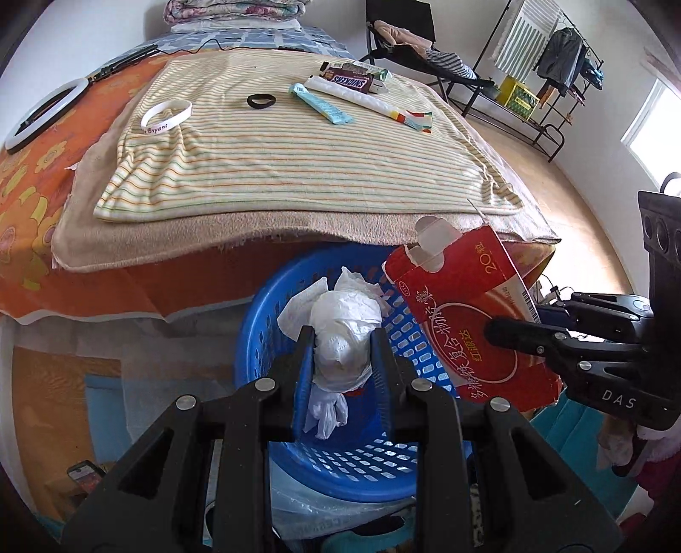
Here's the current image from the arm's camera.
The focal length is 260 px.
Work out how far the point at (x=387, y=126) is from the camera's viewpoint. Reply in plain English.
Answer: Somewhere near 0.315 m.
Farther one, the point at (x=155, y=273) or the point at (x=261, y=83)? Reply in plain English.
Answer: The point at (x=261, y=83) is further away.
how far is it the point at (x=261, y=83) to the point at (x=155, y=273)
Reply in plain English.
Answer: Straight line: 0.298 m.
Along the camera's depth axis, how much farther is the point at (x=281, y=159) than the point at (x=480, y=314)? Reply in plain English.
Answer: 0.077 m farther.
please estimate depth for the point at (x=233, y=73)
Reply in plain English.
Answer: Approximately 0.305 m.
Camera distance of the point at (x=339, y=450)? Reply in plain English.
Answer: About 0.309 m from the camera.
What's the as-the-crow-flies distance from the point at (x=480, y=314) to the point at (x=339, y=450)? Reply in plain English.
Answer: ~0.298 m
